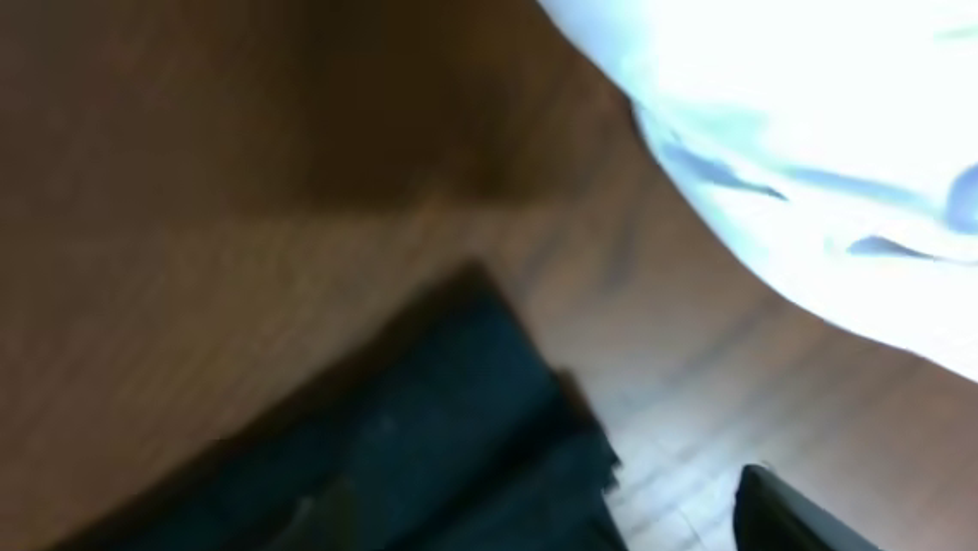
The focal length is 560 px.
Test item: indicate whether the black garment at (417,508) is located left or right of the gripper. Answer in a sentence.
The lateral correction needed for the black garment at (417,508) is to the left.
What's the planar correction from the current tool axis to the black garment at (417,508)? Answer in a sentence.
Aligning the claw with the black garment at (417,508) in the tool frame takes 4.1 cm to the left and 6.2 cm down.
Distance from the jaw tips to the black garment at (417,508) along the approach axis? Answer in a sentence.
The approach depth from the fingertips to the black garment at (417,508) is about 6.3 cm.
